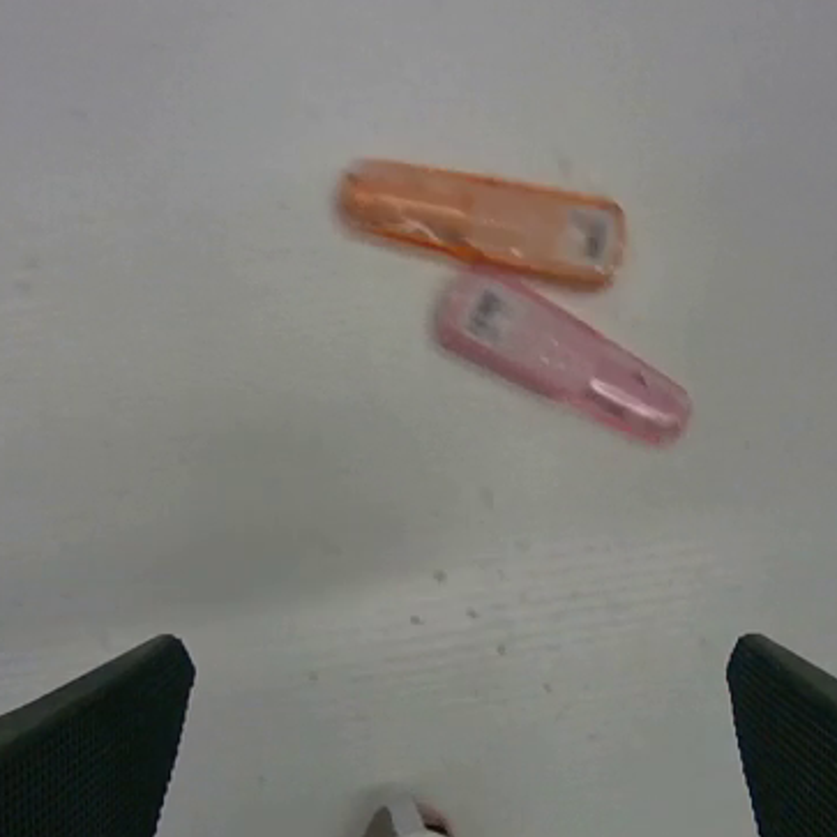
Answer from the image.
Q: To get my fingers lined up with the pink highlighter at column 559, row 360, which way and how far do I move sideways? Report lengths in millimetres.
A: My estimate is 27mm right.
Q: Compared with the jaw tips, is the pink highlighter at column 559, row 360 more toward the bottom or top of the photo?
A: The pink highlighter at column 559, row 360 is closer to the top edge than the jaw tips.
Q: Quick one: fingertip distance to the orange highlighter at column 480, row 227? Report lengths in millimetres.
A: The gap is 157mm.
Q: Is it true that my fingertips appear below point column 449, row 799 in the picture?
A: No.
